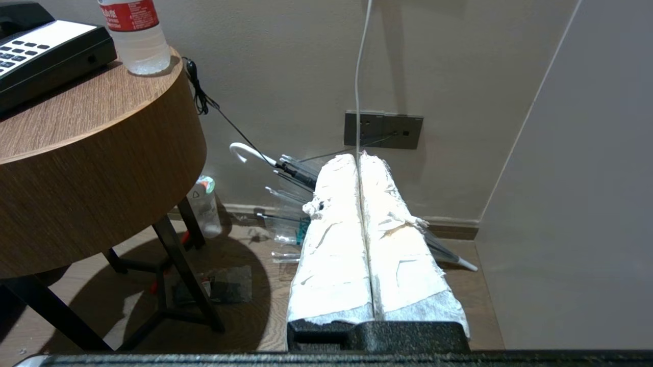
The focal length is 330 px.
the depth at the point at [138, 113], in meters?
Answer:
It's about 0.390 m away.
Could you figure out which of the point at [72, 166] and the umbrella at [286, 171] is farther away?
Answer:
It would be the umbrella at [286, 171].
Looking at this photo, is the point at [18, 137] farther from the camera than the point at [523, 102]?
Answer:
No.
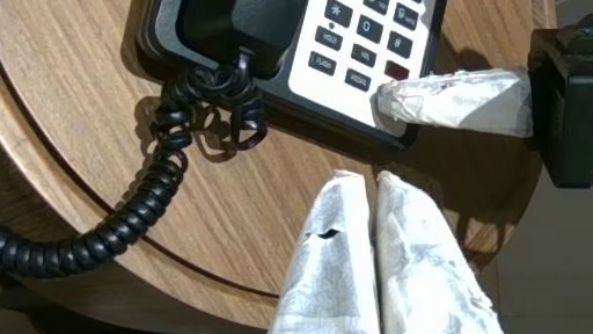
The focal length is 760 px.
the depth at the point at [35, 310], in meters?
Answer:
It's about 0.994 m away.
